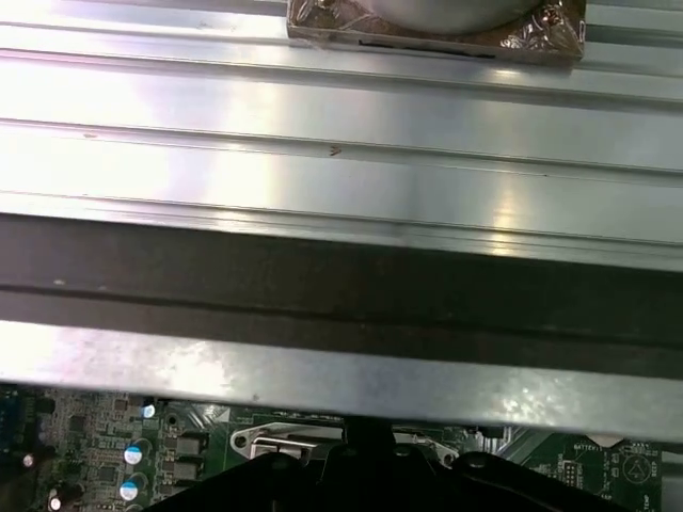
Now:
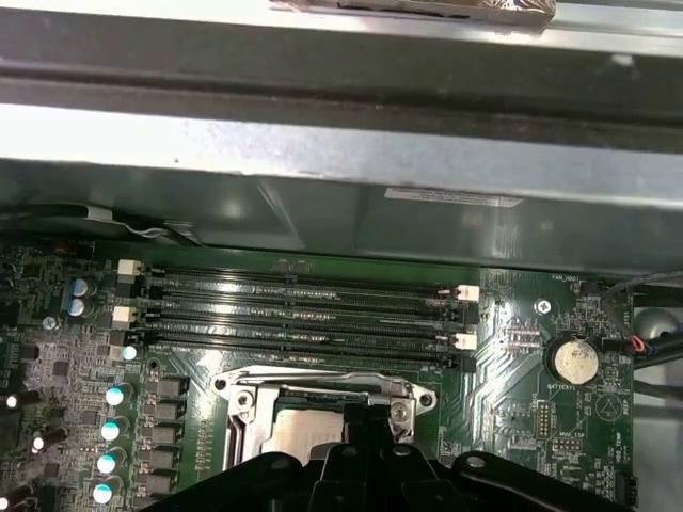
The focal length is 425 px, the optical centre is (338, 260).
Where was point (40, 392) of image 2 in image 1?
[56, 446]
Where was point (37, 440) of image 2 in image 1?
[54, 500]
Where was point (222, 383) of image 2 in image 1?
[242, 440]
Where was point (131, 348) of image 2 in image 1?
[150, 407]
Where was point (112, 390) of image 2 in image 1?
[131, 450]
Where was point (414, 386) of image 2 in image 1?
[438, 446]
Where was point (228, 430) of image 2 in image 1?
hidden
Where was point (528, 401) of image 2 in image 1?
[554, 462]
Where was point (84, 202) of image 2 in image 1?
hidden
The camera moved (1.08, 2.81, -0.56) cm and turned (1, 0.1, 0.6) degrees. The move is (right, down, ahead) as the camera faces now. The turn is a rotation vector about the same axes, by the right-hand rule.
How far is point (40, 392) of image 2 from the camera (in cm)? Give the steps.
In image 1: (56, 446)
Lens distortion: small
Without the rotation = (56, 446) rotated by (-1, -0.1, -0.6) degrees = (55, 458)
Parallax in y = 458 - 392 = 66 px
Pixels from centre = 458 - 260 = 198 px
Depth = (focal length · move down - pixels from centre · move ahead) / parallax = (425 · 2.81 - 198 · (-0.56)) / 66 = (1194.25 - (-110.88)) / 66 = 1305.13 / 66 = 19.8 cm
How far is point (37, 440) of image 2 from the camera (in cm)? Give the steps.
In image 1: (54, 500)
Lens distortion: small
Without the rotation = (54, 500) rotated by (-1, -0.1, -0.6) degrees = (53, 513)
Parallax in y = 513 - 440 = 73 px
Pixels from centre = 513 - 260 = 253 px
Depth = (focal length · move down - pixels from centre · move ahead) / parallax = (425 · 2.81 - 253 · (-0.56)) / 73 = (1194.25 - (-141.68)) / 73 = 1335.93 / 73 = 18.3 cm
